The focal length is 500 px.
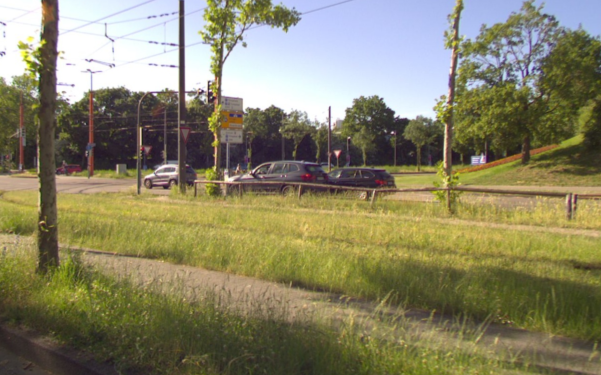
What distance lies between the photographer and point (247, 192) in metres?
18.4

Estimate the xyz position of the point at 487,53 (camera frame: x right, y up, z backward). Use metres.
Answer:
(13.08, 9.42, -37.48)

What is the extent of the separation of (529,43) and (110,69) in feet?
103

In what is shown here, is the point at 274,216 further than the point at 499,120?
No

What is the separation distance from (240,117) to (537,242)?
29.3 meters

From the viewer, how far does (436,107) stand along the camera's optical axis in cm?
1505

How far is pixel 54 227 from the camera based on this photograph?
922 cm

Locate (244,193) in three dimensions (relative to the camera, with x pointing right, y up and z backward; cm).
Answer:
(-245, -23, -2124)

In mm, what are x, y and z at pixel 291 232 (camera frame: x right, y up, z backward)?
(-233, -892, -10457)

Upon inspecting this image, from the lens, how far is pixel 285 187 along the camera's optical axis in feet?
56.2

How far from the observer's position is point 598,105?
3774 cm

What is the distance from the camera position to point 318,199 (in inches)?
668

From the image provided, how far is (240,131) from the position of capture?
1417 inches

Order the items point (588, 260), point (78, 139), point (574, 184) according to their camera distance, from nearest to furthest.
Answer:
point (588, 260), point (574, 184), point (78, 139)

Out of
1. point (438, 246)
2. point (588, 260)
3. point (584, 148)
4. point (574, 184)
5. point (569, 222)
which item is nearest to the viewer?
point (588, 260)

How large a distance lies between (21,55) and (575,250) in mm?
7911

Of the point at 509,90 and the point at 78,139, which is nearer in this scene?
the point at 509,90

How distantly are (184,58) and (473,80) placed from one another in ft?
88.8

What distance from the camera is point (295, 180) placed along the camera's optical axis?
19.6 metres

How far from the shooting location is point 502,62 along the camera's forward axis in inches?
1465

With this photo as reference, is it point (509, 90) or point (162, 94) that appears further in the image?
point (509, 90)

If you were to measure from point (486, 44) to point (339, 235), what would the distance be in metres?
31.3

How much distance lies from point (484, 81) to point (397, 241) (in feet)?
107
